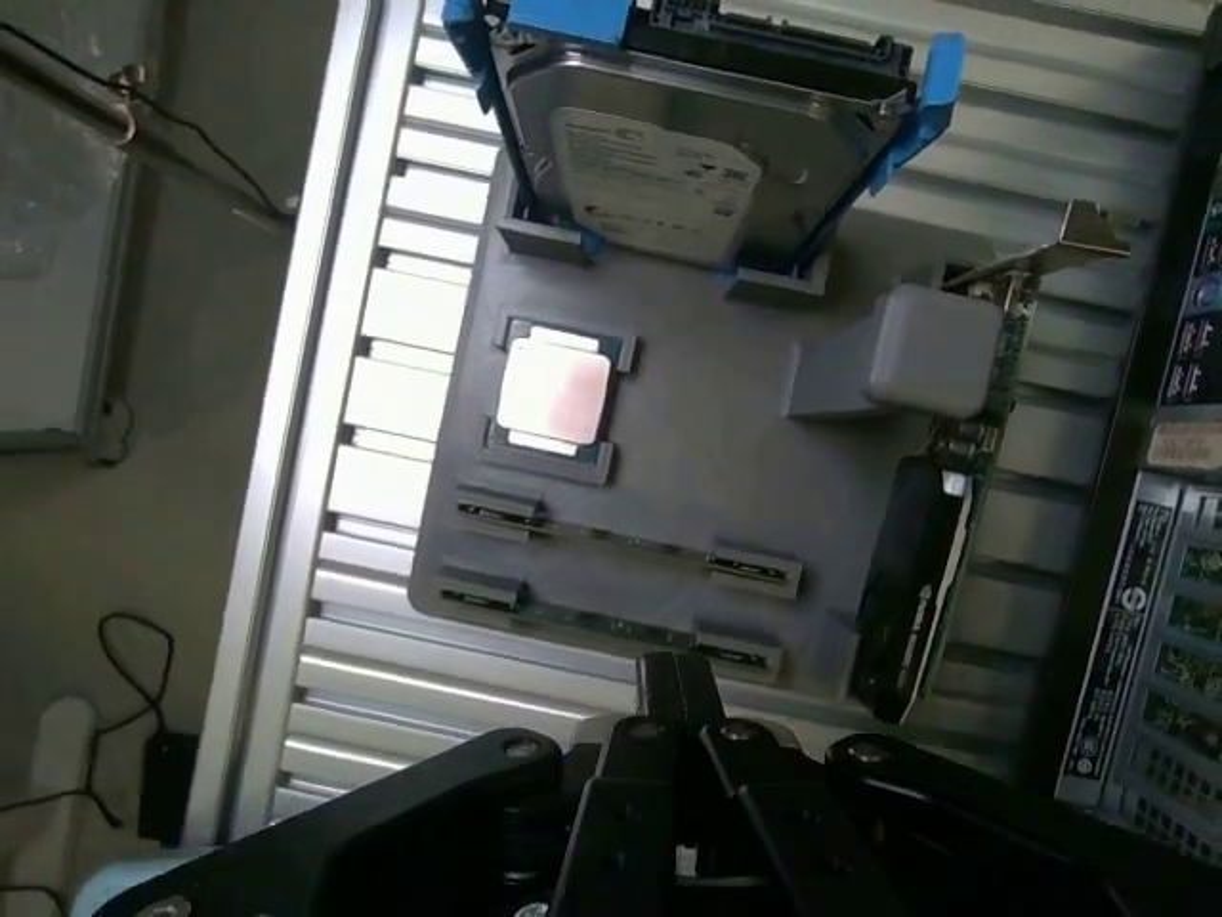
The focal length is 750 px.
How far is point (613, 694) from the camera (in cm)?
33.8
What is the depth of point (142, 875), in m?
0.304
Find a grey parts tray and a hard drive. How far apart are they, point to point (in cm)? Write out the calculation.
Grey parts tray: pixel (715, 516), depth ≈ 32.6 cm
Hard drive: pixel (684, 132), depth ≈ 19.8 cm
Difference across the image ≈ 11.3 cm
Depth difference = 32.6 − 19.8 = 12.8 cm
Distance = √(difference across the image² + depth difference²) = √(11.3² + 12.8²) = 17.1 cm
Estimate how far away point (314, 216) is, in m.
0.332
